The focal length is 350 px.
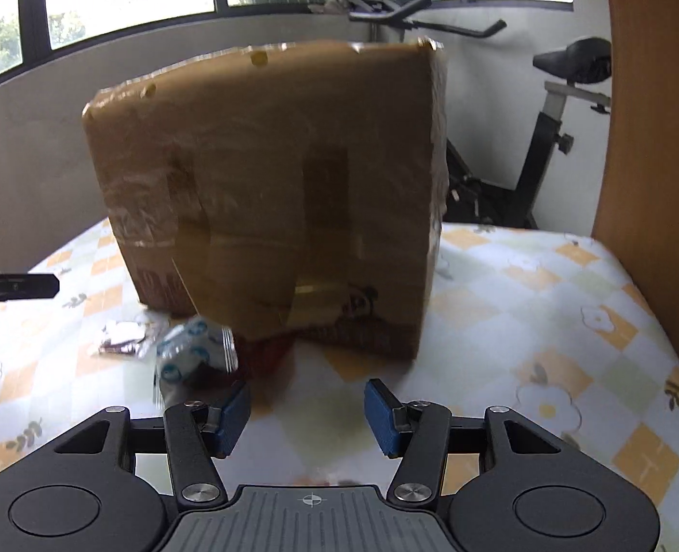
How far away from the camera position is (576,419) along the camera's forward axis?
0.676ft

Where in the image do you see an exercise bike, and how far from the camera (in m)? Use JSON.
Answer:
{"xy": [555, 124], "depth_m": 0.711}

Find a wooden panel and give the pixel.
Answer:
[652,159]

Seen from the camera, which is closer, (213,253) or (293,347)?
(213,253)

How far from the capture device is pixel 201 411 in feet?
0.295

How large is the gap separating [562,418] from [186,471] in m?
0.251

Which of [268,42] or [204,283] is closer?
[204,283]

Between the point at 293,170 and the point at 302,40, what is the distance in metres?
1.336

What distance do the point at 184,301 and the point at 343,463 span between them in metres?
0.212

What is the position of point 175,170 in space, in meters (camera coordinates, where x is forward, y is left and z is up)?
(0.238, 0.118, 0.079)

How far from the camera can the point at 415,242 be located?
0.715 feet

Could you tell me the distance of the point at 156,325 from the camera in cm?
32.9

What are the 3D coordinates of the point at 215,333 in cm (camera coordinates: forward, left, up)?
(25.8, 9.3, -4.2)

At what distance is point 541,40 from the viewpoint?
0.820 metres

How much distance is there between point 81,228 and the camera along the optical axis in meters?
1.034

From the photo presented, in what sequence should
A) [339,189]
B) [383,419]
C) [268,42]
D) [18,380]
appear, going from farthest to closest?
[268,42] → [18,380] → [339,189] → [383,419]

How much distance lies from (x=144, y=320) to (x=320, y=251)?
224 mm

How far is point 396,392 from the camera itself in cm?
24.9

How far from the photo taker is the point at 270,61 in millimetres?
177
